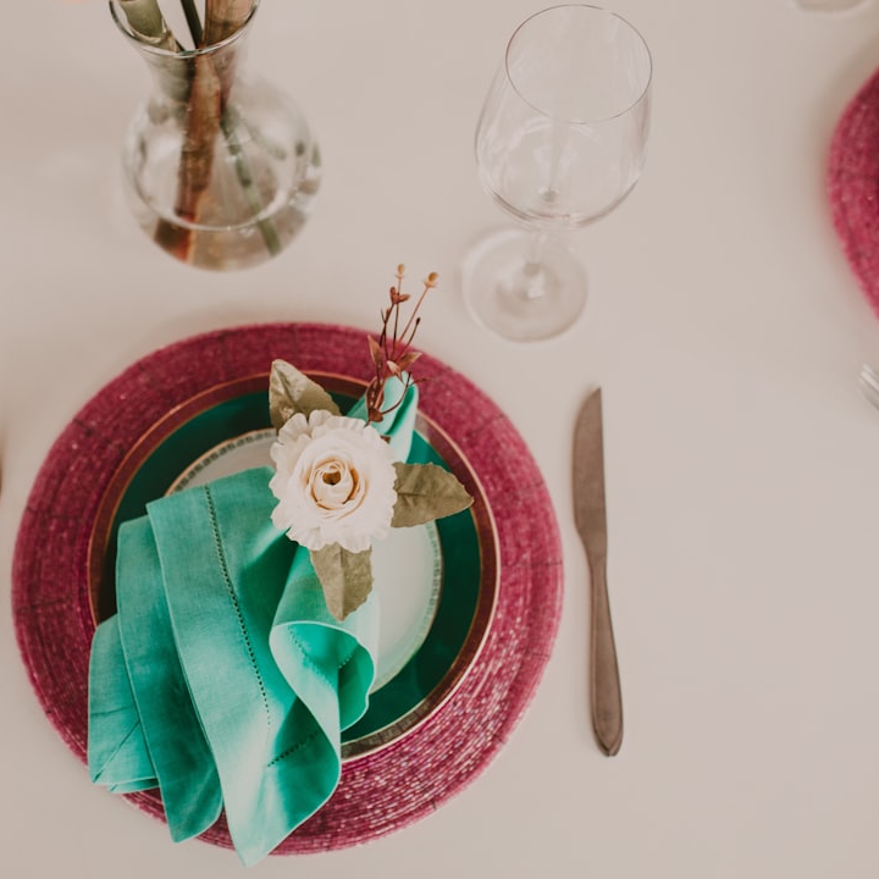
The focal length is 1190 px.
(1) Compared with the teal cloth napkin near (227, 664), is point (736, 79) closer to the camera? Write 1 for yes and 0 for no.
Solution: 0
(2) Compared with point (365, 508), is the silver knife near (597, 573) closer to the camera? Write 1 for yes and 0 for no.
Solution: 0
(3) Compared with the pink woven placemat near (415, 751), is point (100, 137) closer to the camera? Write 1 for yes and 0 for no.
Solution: 0
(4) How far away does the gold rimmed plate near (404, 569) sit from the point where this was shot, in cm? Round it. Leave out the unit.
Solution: 71
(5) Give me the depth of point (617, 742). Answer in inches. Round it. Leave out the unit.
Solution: 28
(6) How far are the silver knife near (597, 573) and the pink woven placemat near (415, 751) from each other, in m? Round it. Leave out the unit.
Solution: 0.16
